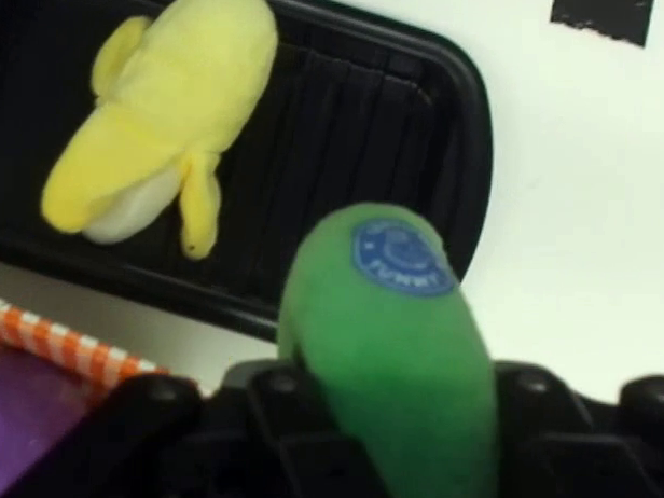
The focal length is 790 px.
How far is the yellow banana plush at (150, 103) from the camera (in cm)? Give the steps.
Actual span ≈ 6.6 cm
Edge pixels: (91, 84), (238, 132)
Span in the image = √((238 − 91)² + (132 − 84)²) = 155 px
Depth = focal length × actual span / span in the image = 790 × 6.6 / 155 = 33.6 cm
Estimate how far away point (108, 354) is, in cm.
26.7
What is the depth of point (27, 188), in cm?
36.7
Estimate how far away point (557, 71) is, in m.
0.391
